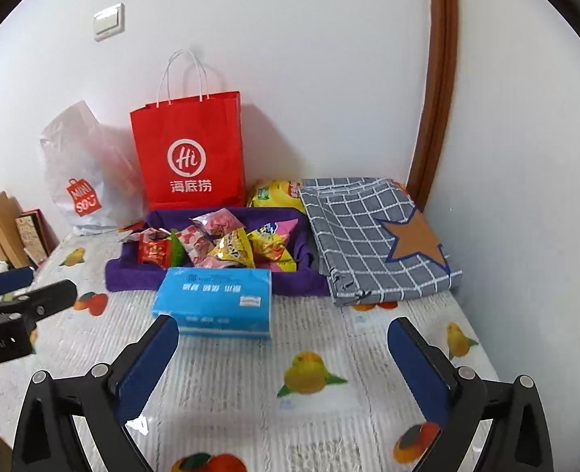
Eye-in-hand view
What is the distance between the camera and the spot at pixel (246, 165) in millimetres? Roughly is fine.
595 millimeters
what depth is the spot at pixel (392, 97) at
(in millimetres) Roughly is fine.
512 millimeters
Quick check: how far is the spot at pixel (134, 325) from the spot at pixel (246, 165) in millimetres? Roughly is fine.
439 millimeters
